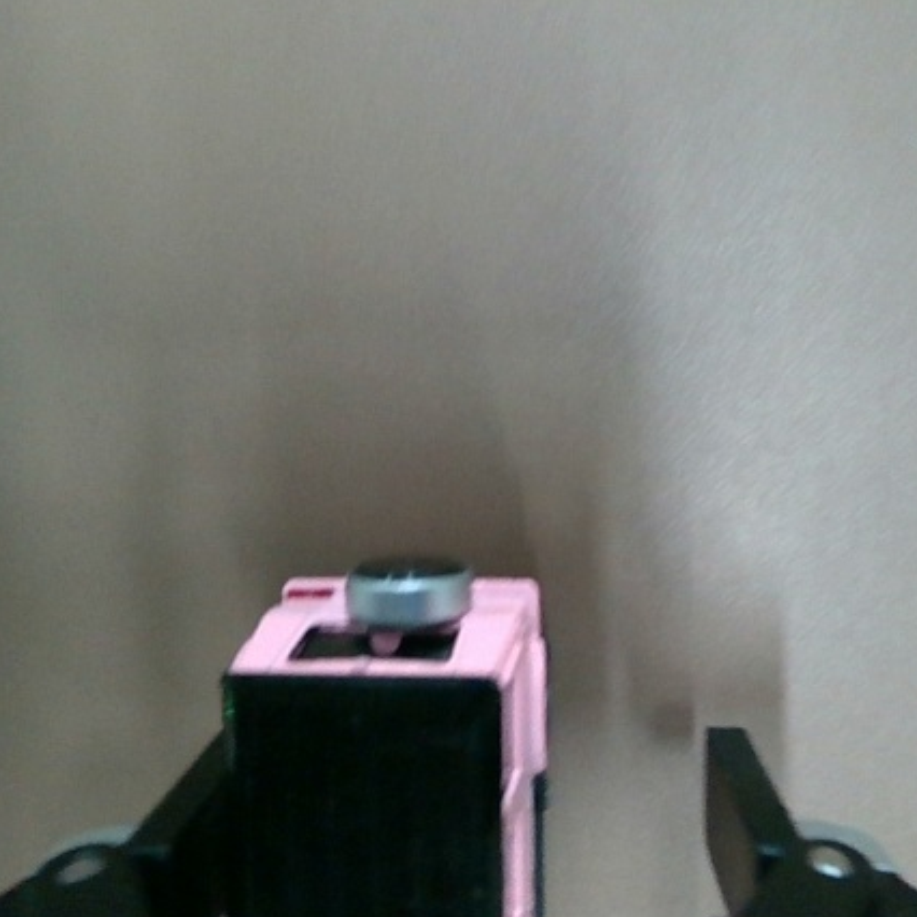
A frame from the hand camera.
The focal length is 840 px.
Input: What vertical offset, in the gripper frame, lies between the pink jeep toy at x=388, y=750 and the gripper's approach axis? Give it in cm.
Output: 2.2 centimeters up
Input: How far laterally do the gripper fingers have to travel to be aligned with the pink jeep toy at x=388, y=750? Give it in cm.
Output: 1.0 centimeters left
